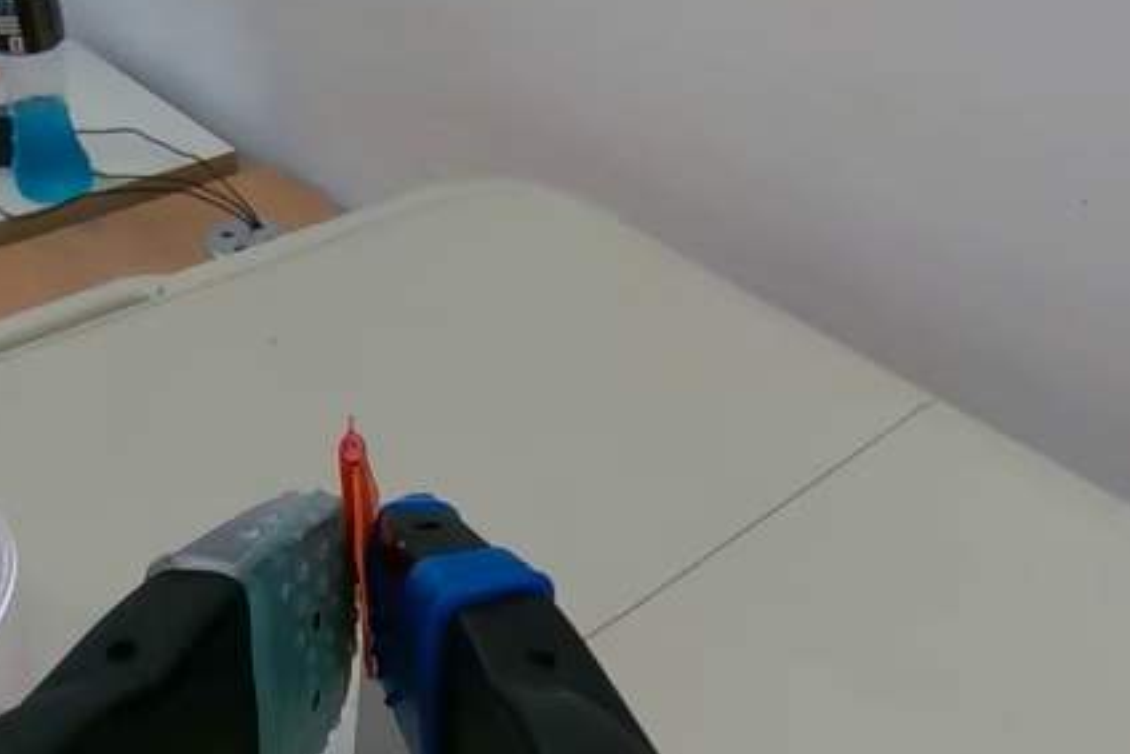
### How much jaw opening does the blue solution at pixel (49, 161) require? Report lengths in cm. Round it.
About 6 cm.

